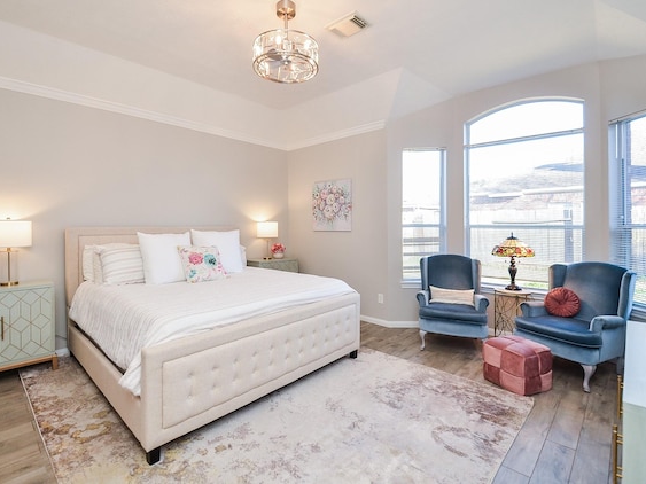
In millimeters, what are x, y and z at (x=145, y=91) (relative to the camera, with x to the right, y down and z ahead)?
(-1938, -1640, 3455)

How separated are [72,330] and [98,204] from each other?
1276 millimetres

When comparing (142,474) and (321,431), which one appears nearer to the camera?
(142,474)

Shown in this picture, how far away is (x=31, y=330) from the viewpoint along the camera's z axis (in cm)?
260

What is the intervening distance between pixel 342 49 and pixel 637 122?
270 centimetres

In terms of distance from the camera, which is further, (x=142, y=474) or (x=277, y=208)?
(x=277, y=208)

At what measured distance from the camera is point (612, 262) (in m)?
3.26

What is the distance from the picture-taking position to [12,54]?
265 centimetres

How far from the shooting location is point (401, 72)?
3.46 metres

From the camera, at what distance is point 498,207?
4.00 metres

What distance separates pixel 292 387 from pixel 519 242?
2651 mm

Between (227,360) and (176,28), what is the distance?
2.70m

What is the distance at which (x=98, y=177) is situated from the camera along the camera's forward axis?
10.8 feet

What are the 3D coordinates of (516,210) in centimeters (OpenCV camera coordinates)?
(221, -36, 390)

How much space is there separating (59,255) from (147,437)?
2367mm

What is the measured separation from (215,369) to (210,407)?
0.23m

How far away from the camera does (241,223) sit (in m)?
4.65

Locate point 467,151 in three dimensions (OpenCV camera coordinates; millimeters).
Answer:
(1772, -1115, 4162)

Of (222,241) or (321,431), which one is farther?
(222,241)

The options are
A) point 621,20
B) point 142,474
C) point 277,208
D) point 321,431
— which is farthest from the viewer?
point 277,208

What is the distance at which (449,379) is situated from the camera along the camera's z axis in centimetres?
276

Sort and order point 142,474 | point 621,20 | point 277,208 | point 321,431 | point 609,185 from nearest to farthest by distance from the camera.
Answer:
point 142,474
point 321,431
point 621,20
point 609,185
point 277,208

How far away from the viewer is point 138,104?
350cm
